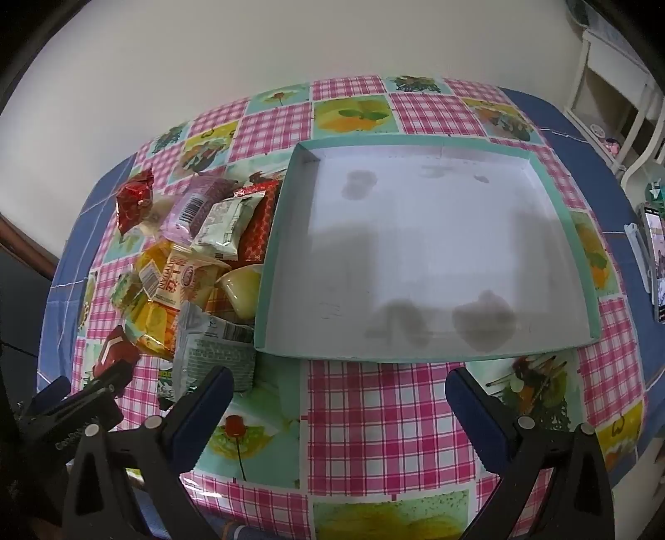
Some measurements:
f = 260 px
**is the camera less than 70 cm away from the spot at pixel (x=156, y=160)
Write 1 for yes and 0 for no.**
1

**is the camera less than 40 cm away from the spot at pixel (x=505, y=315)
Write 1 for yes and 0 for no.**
1

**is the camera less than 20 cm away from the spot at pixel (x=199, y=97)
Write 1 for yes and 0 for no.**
0

